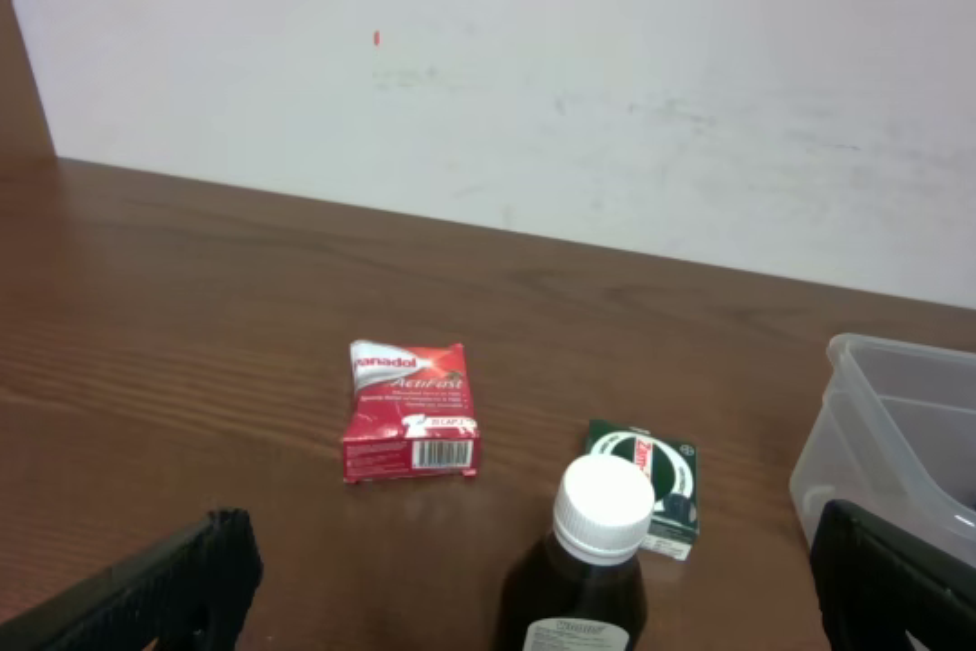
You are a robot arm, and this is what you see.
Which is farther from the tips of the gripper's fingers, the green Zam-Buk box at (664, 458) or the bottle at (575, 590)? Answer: The green Zam-Buk box.
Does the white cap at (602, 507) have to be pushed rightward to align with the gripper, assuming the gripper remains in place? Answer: Nope.
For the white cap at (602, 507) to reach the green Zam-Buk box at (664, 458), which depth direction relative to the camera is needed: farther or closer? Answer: Farther.
